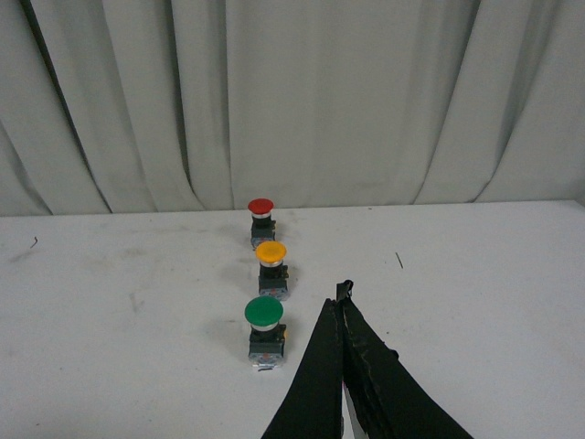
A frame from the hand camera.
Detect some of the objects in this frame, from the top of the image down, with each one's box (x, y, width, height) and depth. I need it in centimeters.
gray curtain: [0, 0, 585, 216]; 54.1 cm
red push button: [248, 198, 26, 17]; 53.9 cm
yellow push button: [256, 241, 30, 25]; 44.4 cm
green push button: [245, 296, 38, 31]; 36.5 cm

